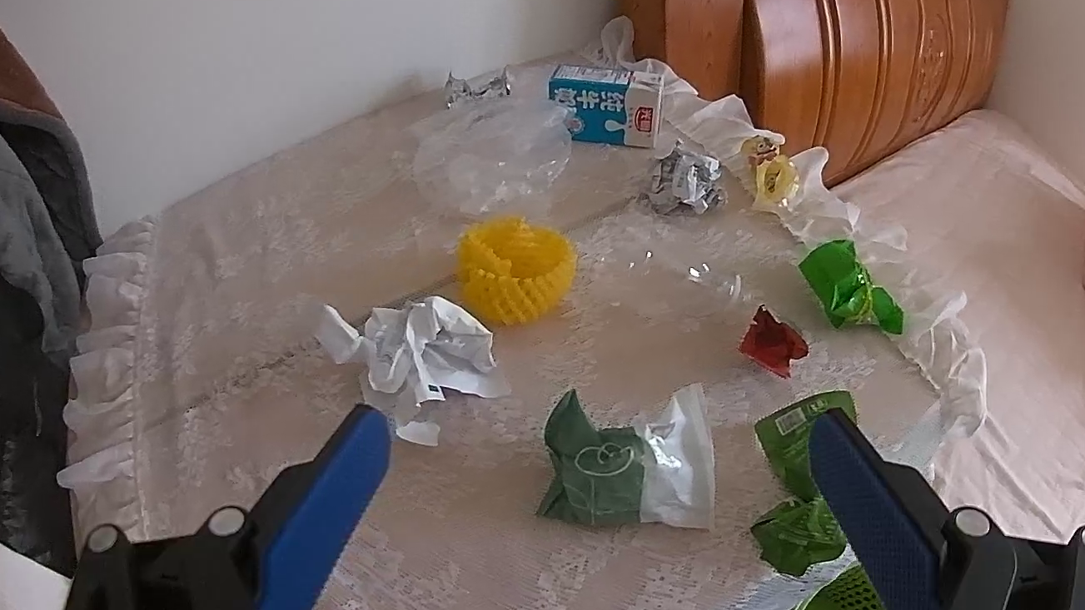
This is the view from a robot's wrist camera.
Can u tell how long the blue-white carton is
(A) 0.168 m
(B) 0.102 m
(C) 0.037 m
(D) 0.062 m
B
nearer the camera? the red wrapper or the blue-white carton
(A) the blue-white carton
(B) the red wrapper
B
